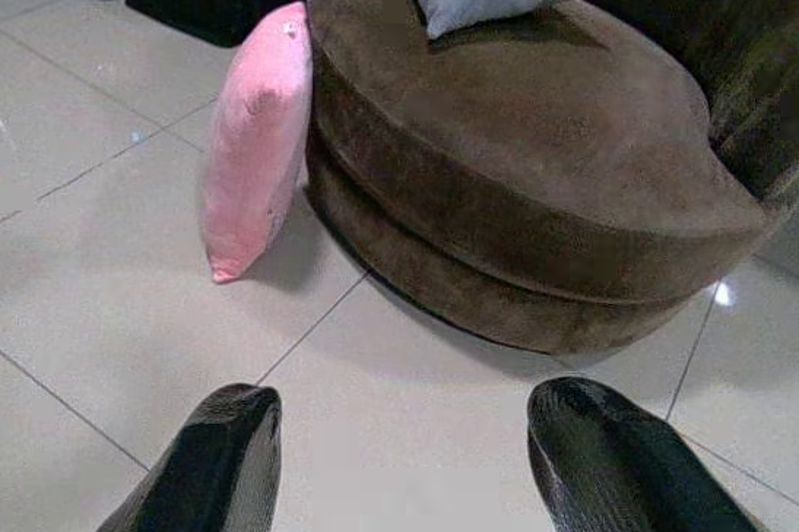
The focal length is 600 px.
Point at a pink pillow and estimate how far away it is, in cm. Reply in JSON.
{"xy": [263, 103], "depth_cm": 75.9}
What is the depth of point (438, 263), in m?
0.886
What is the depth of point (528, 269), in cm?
80.5
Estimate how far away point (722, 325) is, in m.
1.094
